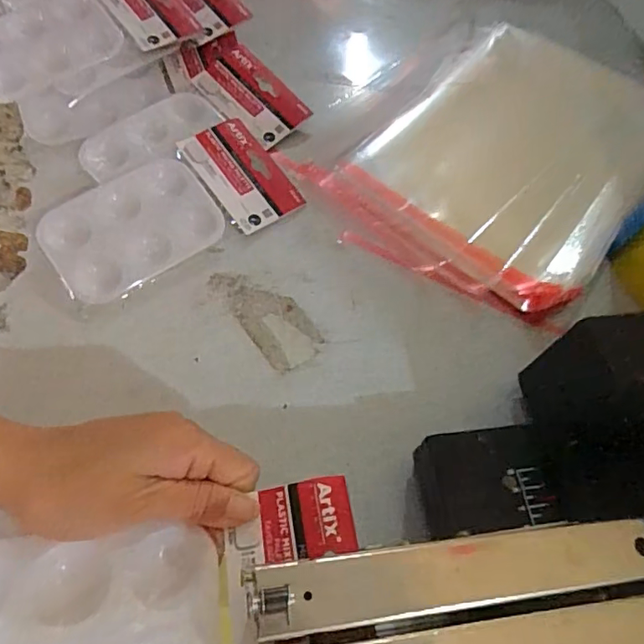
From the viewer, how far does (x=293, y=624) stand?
198 mm

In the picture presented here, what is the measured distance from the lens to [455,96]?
50.5 cm

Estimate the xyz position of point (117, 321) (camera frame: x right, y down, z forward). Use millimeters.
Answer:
(-145, -1, 368)

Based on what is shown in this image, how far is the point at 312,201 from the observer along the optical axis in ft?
1.43

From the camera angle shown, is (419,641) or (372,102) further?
(372,102)

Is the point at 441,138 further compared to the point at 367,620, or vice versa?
the point at 441,138

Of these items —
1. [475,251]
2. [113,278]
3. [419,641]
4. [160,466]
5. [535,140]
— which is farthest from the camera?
[535,140]

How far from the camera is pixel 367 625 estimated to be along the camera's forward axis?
0.20 metres

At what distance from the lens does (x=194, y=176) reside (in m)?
0.41

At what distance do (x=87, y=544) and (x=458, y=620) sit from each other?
163 millimetres

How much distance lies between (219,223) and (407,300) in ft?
0.52

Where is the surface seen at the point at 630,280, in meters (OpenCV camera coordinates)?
(0.249, -0.034, 0.413)

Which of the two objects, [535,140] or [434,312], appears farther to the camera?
[535,140]

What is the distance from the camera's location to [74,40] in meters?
0.42

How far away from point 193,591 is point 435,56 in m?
0.54

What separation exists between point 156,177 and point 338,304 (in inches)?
6.97

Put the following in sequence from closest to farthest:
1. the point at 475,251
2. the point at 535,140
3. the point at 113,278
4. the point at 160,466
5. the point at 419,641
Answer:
the point at 419,641 < the point at 160,466 < the point at 113,278 < the point at 475,251 < the point at 535,140

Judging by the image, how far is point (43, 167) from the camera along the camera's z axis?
16.87 inches

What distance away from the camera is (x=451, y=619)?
209 millimetres

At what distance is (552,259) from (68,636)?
15.65 inches

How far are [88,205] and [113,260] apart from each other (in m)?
0.05

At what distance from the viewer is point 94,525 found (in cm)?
22.1

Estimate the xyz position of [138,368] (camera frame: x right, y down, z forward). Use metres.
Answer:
(-0.126, 0.031, 0.356)
